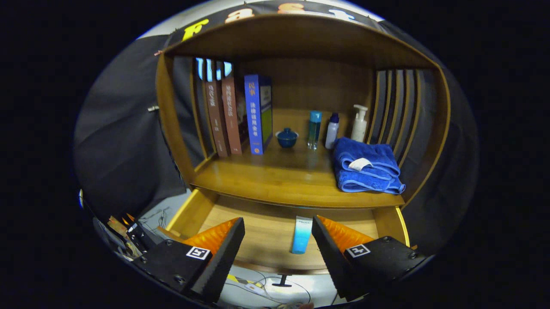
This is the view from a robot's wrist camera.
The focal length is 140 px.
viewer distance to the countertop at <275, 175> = 0.34m
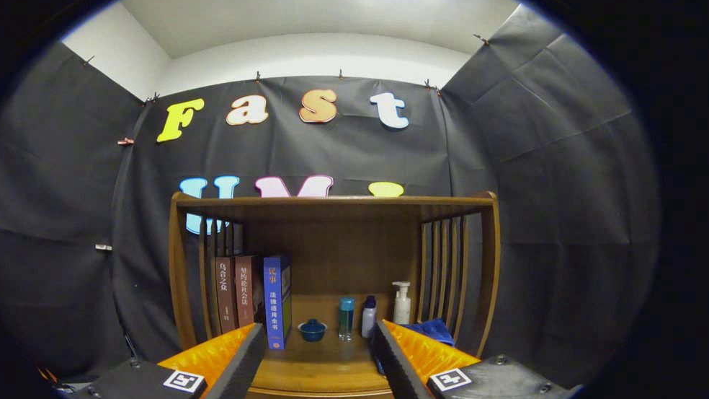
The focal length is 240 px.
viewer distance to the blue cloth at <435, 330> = 0.43m
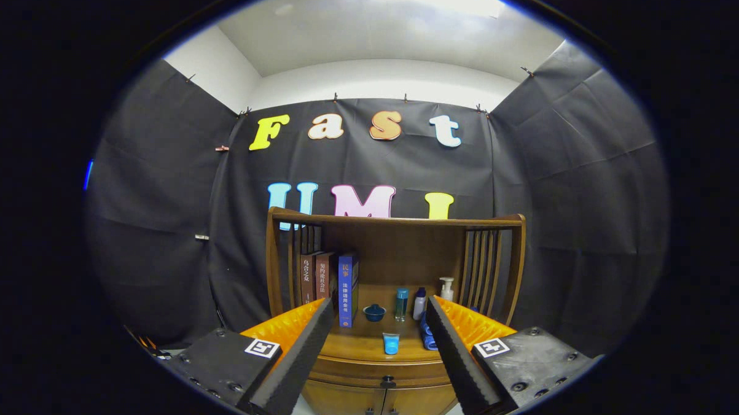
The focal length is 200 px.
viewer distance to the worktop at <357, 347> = 0.40m
